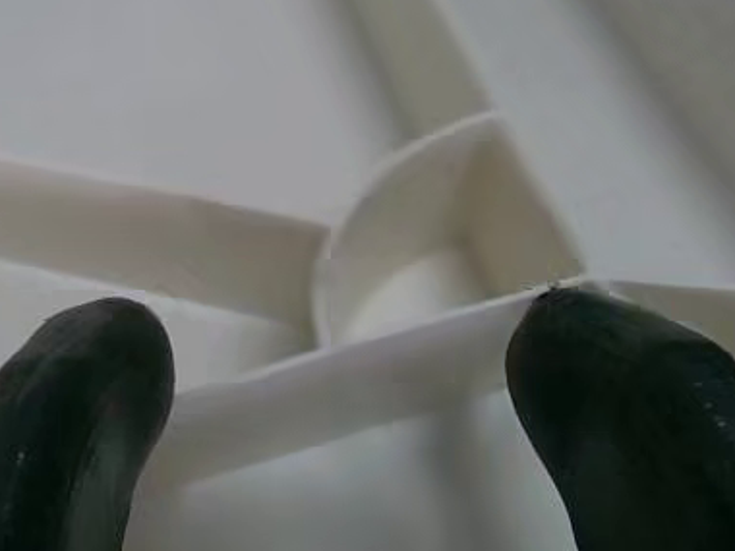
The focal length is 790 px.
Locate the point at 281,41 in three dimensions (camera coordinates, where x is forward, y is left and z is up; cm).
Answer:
(16.0, 1.8, 4.8)

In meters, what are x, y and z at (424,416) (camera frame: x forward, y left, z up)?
(0.121, -0.009, -0.022)

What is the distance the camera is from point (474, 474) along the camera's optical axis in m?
0.118

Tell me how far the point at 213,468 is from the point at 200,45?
0.090 meters

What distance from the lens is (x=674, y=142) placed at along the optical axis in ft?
0.472

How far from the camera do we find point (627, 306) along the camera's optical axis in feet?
0.294

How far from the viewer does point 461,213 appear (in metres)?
0.136

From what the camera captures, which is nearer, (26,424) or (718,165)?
(26,424)

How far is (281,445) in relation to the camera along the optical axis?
11.6 cm

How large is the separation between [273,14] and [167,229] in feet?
0.195

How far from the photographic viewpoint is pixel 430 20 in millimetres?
147

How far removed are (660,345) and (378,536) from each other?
5.5cm

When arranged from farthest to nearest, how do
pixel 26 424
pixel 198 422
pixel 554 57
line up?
pixel 554 57 > pixel 198 422 > pixel 26 424

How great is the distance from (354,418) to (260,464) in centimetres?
1.6

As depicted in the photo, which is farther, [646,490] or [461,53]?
[461,53]

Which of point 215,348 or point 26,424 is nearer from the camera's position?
point 26,424

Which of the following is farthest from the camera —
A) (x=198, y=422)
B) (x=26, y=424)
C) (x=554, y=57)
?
(x=554, y=57)

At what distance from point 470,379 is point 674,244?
43 millimetres

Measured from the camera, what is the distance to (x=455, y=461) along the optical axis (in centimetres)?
11.9

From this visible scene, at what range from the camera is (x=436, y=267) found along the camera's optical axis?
13.6cm

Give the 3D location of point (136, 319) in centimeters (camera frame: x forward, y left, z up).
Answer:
(8.7, 2.6, -0.5)

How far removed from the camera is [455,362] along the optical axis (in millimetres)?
117

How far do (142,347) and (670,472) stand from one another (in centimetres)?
5.4
